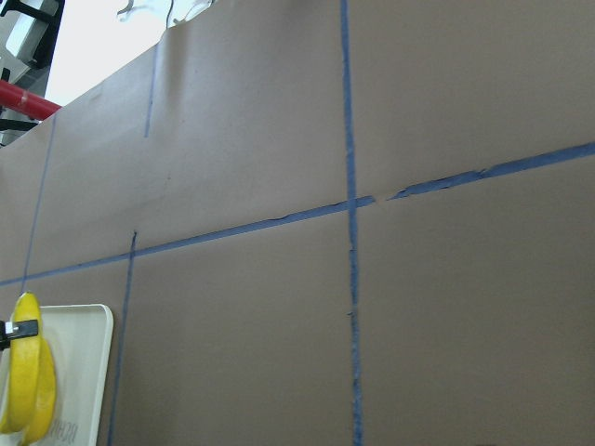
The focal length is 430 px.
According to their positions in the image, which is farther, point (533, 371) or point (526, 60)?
point (526, 60)

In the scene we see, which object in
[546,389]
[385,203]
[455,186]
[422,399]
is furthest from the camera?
[385,203]

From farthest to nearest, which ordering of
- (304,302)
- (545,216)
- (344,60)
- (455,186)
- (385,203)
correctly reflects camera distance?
(344,60)
(304,302)
(385,203)
(455,186)
(545,216)

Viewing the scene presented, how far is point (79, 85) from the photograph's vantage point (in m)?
1.23

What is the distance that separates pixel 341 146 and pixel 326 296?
0.17 m

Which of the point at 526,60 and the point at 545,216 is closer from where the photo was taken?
the point at 545,216

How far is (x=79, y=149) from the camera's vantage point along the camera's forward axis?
895 millimetres

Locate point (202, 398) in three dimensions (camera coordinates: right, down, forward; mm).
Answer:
(-115, 211, 514)

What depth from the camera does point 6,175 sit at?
1142 millimetres

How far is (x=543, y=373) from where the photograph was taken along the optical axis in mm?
312

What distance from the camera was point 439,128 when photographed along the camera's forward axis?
0.41m

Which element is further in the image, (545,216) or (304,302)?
(304,302)

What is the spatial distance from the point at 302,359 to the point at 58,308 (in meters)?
0.55

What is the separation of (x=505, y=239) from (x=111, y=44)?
1.18 meters

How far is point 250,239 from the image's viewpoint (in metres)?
0.53

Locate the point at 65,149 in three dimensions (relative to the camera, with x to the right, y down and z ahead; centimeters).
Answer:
(-51.0, -15.9, 93.9)

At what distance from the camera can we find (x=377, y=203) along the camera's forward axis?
0.43 m

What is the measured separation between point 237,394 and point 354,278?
7.63 inches

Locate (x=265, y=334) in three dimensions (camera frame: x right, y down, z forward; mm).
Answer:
(-37, 125, 478)

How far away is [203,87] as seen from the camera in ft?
2.19

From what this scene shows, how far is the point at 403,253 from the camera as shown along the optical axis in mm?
401

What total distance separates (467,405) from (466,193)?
175 mm

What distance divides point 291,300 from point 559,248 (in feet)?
0.84
